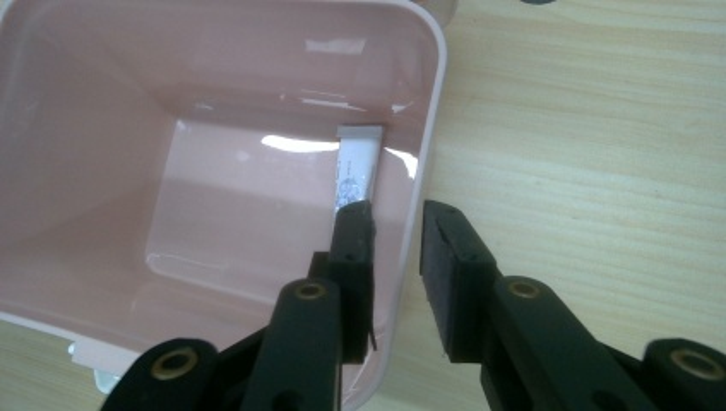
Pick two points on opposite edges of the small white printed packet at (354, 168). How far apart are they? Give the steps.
Real span: about 2.7 cm
Edge pixels: (336, 168), (375, 170)
Apparent span = sqrt((375 - 336)^2 + (170 - 168)^2) = 39 px
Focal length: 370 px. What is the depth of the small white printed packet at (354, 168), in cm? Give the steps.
Depth = focal length * real span / apparent span = 370 * 2.7 / 39 = 25.6 cm
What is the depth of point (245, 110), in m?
0.279
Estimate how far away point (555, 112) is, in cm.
24.6
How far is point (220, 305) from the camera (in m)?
0.262
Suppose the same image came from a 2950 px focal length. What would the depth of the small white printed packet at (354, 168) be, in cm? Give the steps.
Depth = focal length * real span / apparent span = 2950 * 2.7 / 39 = 204.2 cm
